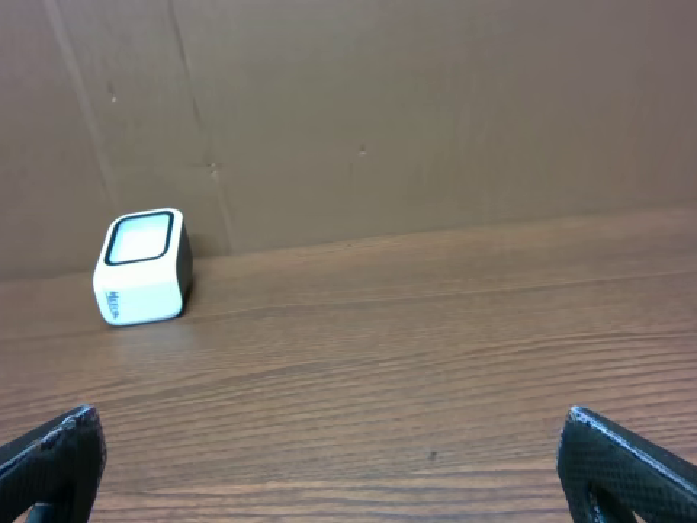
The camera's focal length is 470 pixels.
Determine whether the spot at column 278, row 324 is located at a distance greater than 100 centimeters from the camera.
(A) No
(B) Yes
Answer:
A
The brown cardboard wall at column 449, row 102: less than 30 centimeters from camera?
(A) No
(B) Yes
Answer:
A
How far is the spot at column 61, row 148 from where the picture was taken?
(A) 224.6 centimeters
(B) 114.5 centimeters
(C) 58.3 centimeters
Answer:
C
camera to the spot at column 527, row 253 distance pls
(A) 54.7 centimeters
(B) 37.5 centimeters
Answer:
A
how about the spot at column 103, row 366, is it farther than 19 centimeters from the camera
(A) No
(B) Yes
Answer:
B
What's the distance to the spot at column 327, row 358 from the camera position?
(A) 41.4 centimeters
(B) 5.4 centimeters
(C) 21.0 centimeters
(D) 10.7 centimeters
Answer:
A
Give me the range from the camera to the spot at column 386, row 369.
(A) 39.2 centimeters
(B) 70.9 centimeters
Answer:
A
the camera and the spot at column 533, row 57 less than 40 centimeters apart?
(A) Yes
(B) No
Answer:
B
